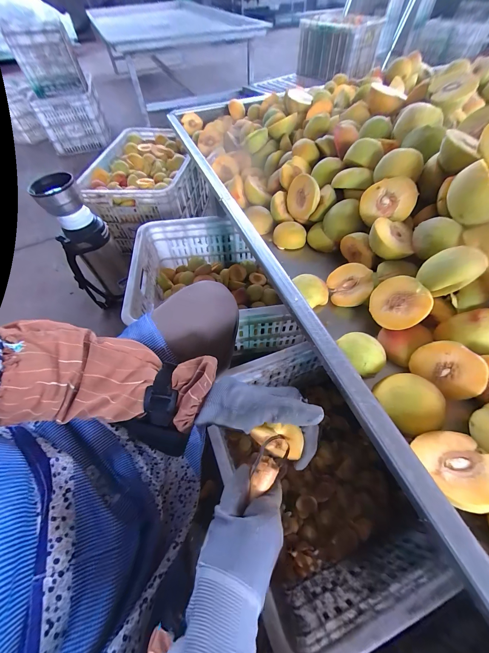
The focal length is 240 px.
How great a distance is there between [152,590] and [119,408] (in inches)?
7.34

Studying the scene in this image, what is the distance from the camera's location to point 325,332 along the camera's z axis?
0.267 metres

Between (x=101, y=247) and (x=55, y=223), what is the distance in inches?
20.78

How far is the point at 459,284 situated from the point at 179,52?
2778mm

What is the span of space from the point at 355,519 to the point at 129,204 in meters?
1.020

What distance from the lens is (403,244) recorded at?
0.311m

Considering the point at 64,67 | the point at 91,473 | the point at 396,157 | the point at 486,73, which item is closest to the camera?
the point at 91,473

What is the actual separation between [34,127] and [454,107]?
192.9cm

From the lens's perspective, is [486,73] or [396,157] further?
[486,73]

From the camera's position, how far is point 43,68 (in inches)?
42.77

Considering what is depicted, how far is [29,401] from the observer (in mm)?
238

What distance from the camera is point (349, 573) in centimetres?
38.6

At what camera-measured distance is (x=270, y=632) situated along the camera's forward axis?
26.6cm

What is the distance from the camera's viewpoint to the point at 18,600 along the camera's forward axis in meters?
0.191

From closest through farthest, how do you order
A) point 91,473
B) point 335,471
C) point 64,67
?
point 91,473 < point 335,471 < point 64,67

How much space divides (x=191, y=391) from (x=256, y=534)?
0.133 meters

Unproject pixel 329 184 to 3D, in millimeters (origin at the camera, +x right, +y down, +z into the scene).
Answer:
(139, -231, 398)

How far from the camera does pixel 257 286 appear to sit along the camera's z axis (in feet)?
2.428

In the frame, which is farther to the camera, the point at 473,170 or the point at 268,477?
the point at 473,170

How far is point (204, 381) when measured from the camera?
10.20 inches

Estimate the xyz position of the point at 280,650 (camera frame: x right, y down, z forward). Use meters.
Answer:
(0.038, 0.342, 0.258)

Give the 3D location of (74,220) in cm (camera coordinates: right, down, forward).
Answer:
(-42.7, -26.6, 61.2)

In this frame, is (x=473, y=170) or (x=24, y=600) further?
(x=473, y=170)
